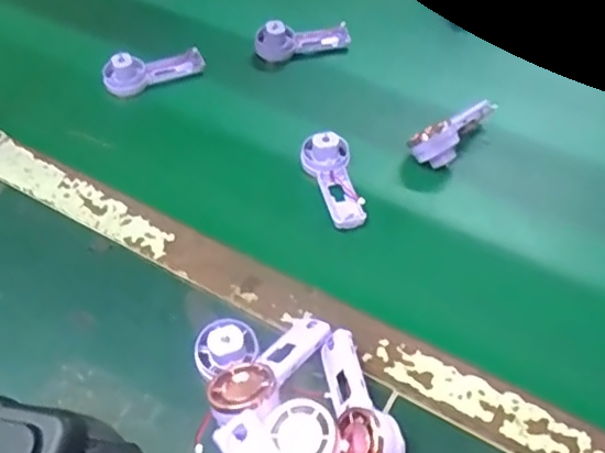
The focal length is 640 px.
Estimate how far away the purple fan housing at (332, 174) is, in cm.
51.4
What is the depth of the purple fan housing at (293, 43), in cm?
64.7
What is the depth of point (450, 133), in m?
0.534
